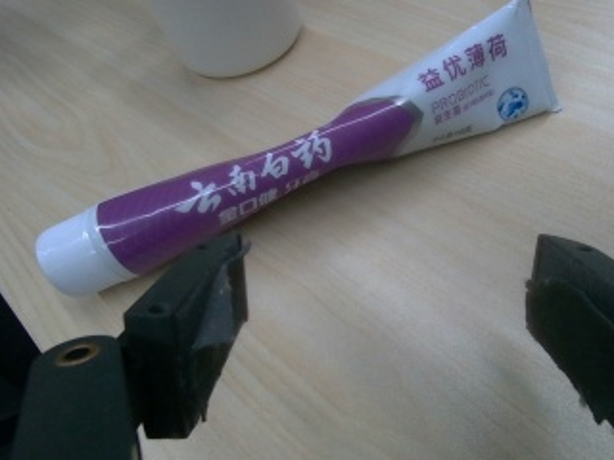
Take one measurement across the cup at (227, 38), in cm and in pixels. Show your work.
Real size ≈ 6.1 cm
Opposite edges: (167, 38), (294, 38)
Apparent size = 294 − 167 = 127 px
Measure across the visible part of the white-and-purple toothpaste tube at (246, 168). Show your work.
Real size ≈ 18.9 cm
Opposite edges: (37, 252), (542, 52)
Apparent size = √((542 − 37)² + (252 − 52)²) = 543 px
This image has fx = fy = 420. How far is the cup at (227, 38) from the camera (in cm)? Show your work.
Depth = focal length × real size / apparent size = 420 × 6.1 / 127 = 20.2 cm
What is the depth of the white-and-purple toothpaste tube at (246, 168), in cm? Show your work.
Depth = focal length × real size / apparent size = 420 × 18.9 / 543 = 14.6 cm
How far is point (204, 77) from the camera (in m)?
0.22
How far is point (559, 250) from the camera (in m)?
0.08
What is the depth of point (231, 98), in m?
0.21
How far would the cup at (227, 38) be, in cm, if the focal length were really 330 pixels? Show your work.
Depth = focal length × real size / apparent size = 330 × 6.1 / 127 = 15.9 cm
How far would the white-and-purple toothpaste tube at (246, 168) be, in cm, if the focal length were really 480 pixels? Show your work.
Depth = focal length × real size / apparent size = 480 × 18.9 / 543 = 16.7 cm
